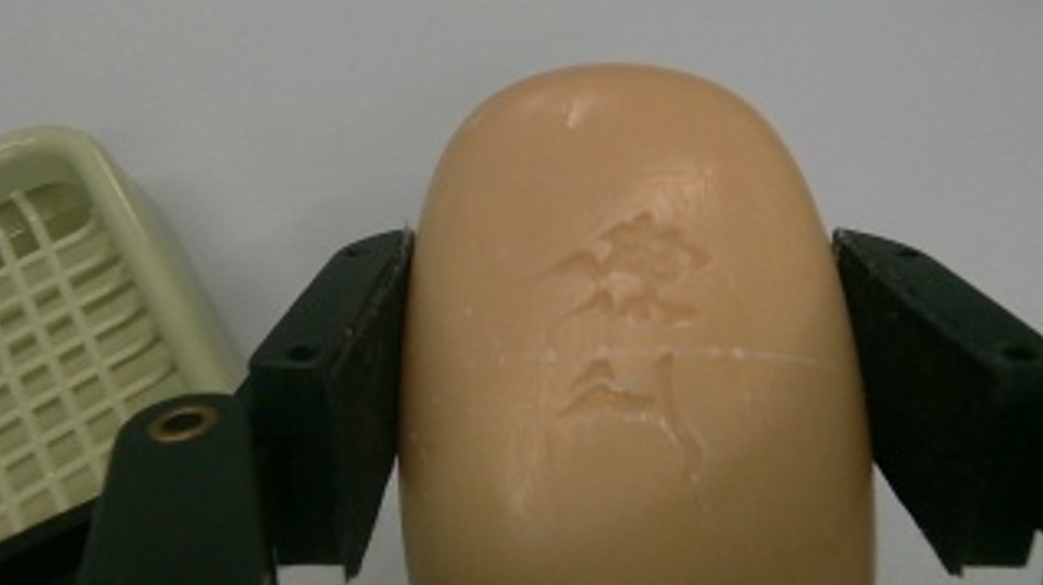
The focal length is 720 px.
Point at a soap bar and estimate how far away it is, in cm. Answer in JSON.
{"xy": [636, 448], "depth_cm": 7.2}
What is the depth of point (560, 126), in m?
0.089
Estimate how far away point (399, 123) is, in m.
0.228
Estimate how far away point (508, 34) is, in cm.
24.9
